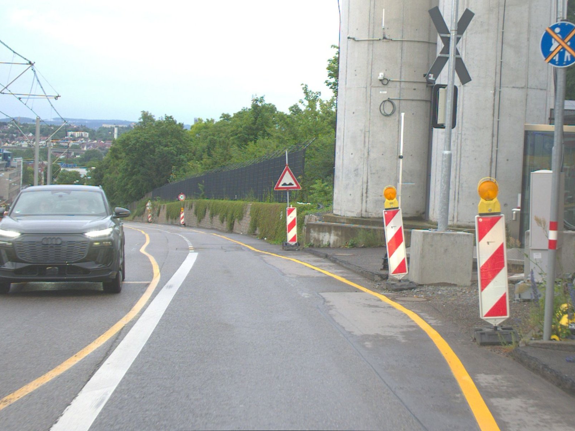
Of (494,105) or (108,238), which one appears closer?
(108,238)

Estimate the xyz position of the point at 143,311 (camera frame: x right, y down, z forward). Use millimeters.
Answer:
(-1810, 1202, 15447)

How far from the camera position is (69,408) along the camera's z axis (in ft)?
28.6

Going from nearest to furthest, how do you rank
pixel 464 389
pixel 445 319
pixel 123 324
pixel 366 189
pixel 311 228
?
pixel 464 389 → pixel 123 324 → pixel 445 319 → pixel 366 189 → pixel 311 228

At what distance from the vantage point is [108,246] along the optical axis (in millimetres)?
18090

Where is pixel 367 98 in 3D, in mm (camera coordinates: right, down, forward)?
(2331, -3392, 35859)

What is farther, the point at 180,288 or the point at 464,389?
the point at 180,288

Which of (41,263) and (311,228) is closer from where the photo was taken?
(41,263)

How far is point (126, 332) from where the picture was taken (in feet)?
43.2

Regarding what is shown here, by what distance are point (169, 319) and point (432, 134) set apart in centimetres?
2214

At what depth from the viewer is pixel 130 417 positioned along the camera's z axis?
843 cm

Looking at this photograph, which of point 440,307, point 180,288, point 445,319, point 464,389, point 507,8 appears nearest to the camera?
point 464,389

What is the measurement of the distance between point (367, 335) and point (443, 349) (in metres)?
1.24

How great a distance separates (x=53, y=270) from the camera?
18034mm

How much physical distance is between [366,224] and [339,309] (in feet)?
61.3

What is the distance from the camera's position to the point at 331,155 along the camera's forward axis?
5181 cm

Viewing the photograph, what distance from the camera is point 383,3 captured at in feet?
116

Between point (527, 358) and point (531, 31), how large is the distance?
22.7 m

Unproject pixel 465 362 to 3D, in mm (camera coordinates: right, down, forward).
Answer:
(1613, 1324, 11164)

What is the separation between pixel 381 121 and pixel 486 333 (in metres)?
23.4

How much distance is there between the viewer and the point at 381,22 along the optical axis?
35.5 meters

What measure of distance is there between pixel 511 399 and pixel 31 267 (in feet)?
33.6

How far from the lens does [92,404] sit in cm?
880
